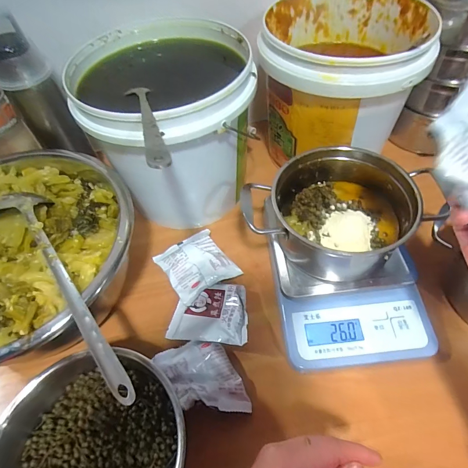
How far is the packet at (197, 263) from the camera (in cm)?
41.9
